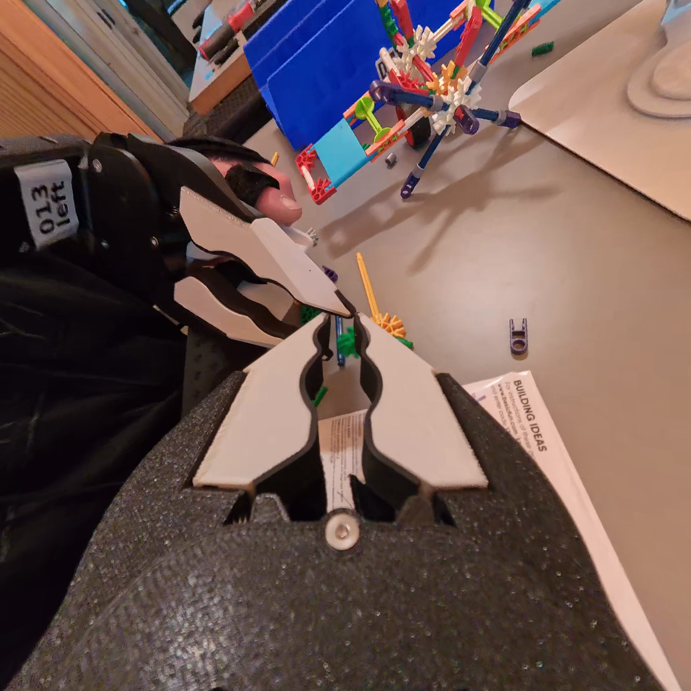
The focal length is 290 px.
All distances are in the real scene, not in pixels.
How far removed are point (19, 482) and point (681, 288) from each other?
1.362ft

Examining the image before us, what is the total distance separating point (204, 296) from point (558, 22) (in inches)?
17.05

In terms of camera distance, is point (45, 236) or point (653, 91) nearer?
point (45, 236)

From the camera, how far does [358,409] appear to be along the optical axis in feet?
0.729

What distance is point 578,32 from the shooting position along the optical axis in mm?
272

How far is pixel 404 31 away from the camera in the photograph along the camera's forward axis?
229 mm

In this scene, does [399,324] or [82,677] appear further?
[399,324]

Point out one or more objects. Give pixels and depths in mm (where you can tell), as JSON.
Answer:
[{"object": "purple clip", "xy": [519, 337], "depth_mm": 190}, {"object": "blue bin", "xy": [318, 67], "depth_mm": 318}, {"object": "printed instruction sheet", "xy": [542, 467]}, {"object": "green connector", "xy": [347, 342]}, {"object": "yellow rod", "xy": [368, 284], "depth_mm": 264}, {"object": "colourful rod-and-connector model", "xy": [429, 93], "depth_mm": 224}]

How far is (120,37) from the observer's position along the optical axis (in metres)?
3.588

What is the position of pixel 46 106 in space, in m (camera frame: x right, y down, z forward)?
(-0.528, -0.423, 0.512)

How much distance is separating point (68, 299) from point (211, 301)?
17.5cm

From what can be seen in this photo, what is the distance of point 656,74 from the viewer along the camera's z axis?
0.206 metres

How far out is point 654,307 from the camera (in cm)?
16.3

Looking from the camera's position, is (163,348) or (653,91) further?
(163,348)

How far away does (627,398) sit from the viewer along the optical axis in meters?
0.153

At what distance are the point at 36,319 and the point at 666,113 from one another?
1.566ft

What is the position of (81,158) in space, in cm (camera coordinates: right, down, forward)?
(-13.8, -9.8, 15.2)

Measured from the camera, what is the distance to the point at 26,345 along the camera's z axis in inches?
8.50
